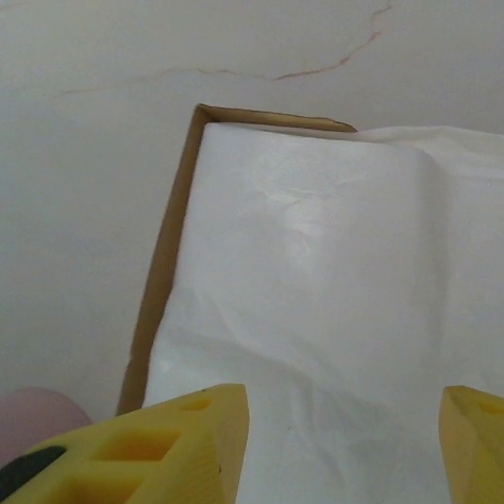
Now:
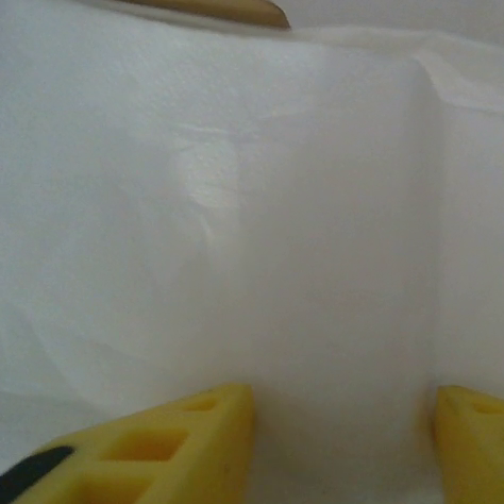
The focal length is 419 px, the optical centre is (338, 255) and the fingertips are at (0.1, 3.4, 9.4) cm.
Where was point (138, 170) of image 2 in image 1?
[270, 215]
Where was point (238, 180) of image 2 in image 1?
[324, 219]
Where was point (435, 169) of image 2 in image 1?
[439, 211]
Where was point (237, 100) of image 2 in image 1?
[324, 174]
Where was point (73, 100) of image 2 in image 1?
[238, 178]
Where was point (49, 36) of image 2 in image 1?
[228, 145]
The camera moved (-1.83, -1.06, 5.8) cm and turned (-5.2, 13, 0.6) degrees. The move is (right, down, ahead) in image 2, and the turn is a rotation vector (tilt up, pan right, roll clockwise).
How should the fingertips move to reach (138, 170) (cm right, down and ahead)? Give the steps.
Match in image 1: (270, 215)
Lens distortion: small, but the shift is too small to rely on once the turn is undone
Depth by eye ≈ 8.6 cm
Right of the camera = (x - centre x) · depth / focal length = (138 - 338) · 8.6 / 419 = -4.1 cm
Down from the camera = (y - centre y) · depth / focal length = (170 - 255) · 8.6 / 419 = -1.7 cm
From the fingertips = (right, down, depth) - fingertips = (-4.1, -1.7, 8.6) - (0.1, 3.4, 9.4) = (-4.2, -5.1, -0.8) cm
Would the fingertips close on that exact spot? no
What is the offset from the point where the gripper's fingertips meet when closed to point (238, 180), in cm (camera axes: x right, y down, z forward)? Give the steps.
Match in image 1: (324, 219)
Lens distortion: small
Without the rotation = (324, 219) rotated by (5.2, -13, -0.6) degrees = (225, 179)
Shift in x = 225 - 238 = -13 px
Pixels from centre = 225 - 338 = -113 px
Depth = (focal length · move right - pixels from centre · move ahead) / shift = (419 · (-1.83) - (-113) · 5.8) / (-13) = (-766.77 - (-655.4)) / (-13) = -111.37 / (-13) = 8.6 cm
Right of the camera = (x - centre x) · depth / focal length = (238 - 338) · 8.6 / 419 = -2.1 cm
Down from the camera = (y - centre y) · depth / focal length = (180 - 255) · 8.6 / 419 = -1.5 cm
From the fingertips = (right, down, depth) - fingertips = (-2.1, -1.5, 8.6) - (0.1, 3.4, 9.4) = (-2.2, -4.9, -0.8) cm
Would the fingertips close on that exact spot? no
